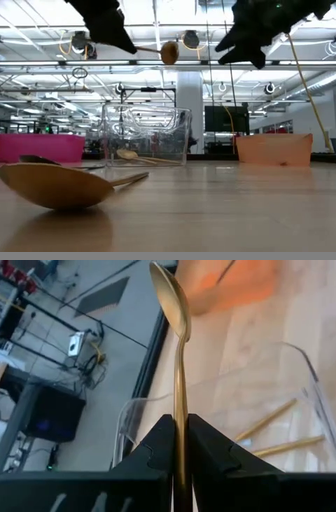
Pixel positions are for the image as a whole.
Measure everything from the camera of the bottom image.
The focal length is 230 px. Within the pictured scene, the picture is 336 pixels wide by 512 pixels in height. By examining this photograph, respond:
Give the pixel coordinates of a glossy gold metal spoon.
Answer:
(180, 372)

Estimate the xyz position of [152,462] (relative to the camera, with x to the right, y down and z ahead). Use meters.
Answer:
(-0.004, 0.021, 0.061)

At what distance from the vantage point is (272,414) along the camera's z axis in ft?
0.989

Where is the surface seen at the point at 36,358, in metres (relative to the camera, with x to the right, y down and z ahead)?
(-1.805, -0.379, 3.026)

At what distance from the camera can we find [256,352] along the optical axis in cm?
35.4

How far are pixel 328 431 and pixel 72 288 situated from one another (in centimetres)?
515.2

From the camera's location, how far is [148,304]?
235.2 cm

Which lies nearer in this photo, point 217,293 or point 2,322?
point 217,293

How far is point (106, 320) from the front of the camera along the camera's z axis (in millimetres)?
2866

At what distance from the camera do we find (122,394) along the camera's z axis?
202.7 centimetres

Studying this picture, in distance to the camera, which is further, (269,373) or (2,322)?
(2,322)

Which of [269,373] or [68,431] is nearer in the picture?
[269,373]

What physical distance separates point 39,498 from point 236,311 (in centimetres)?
43.2

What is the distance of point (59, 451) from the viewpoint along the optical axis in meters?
2.386

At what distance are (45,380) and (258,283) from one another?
2388mm

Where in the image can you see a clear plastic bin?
(324, 421)

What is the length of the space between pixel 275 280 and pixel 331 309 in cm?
11.1

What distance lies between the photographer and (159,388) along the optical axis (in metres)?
0.464

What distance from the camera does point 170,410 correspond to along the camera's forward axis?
420 mm
